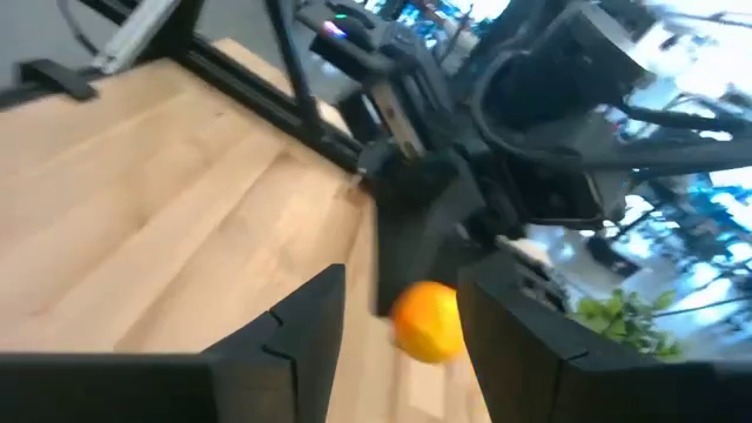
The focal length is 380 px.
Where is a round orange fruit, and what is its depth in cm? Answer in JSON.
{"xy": [424, 310], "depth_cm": 15.0}
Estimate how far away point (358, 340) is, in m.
0.370
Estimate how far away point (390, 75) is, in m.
0.192
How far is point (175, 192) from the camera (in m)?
0.369
